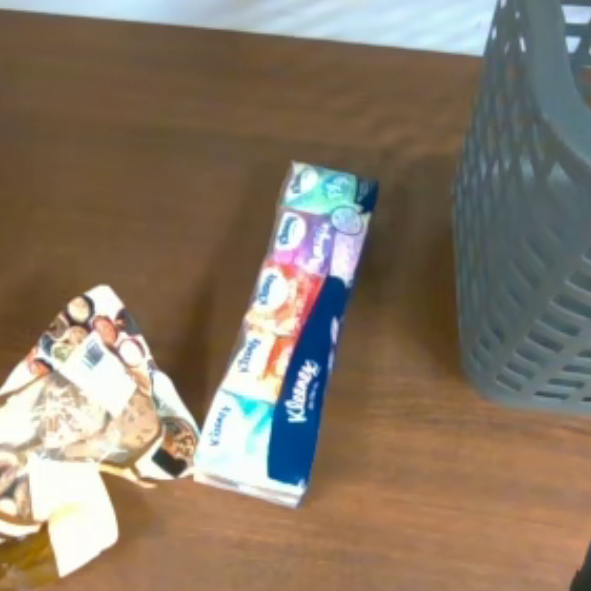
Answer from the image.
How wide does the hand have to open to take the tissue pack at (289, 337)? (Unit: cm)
6.8 cm
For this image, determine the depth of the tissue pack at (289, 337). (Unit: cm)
46.9 cm
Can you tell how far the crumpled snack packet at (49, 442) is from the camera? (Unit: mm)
439 mm
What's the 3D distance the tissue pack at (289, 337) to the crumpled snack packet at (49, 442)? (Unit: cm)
17.3 cm
